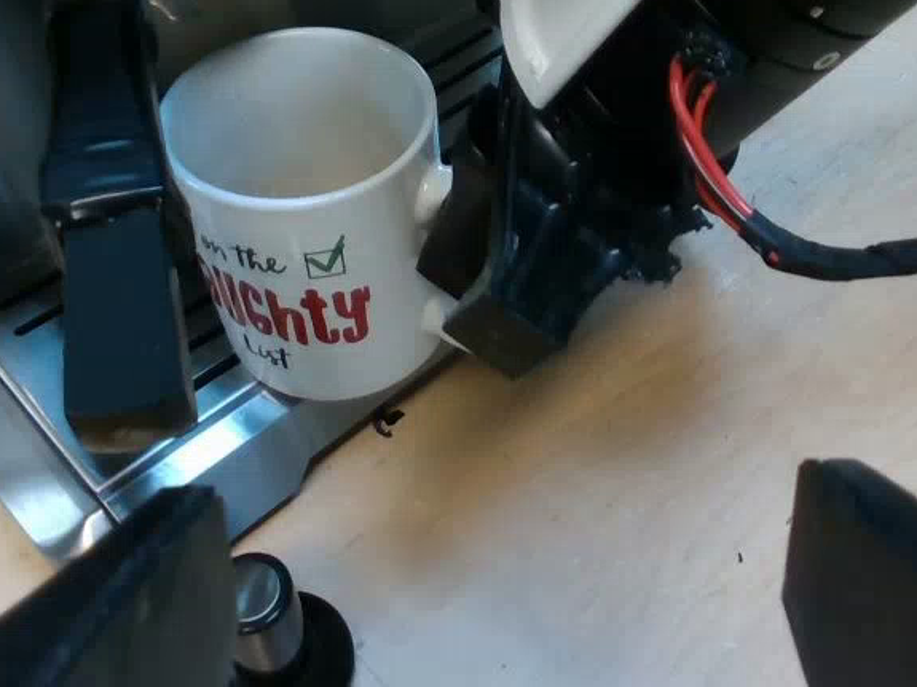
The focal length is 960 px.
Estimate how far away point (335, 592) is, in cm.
35.1
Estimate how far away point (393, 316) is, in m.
0.314
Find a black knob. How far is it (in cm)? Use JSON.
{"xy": [275, 625], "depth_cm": 27.7}
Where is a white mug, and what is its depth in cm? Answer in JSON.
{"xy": [299, 209], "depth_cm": 26.5}
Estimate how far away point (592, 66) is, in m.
0.211
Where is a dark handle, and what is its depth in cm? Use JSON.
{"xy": [109, 223], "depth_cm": 19.2}
